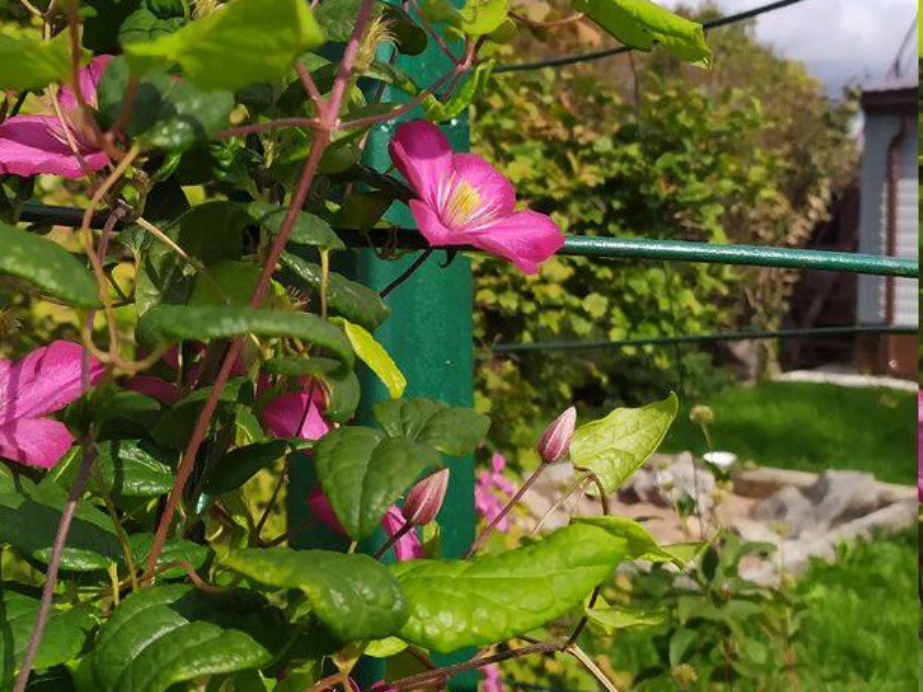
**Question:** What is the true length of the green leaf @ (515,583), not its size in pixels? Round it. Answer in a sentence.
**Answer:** The longest visible dimension of the green leaf @ (515,583) is 0.09 m.

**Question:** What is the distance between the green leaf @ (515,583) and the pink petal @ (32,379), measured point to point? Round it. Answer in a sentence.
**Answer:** Going straight from the green leaf @ (515,583) to the pink petal @ (32,379) covers 0.23 m.

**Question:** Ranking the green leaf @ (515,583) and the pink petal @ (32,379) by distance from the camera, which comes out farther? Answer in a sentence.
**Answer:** Looking at the green leaf @ (515,583) and the pink petal @ (32,379), the one further back is the pink petal.

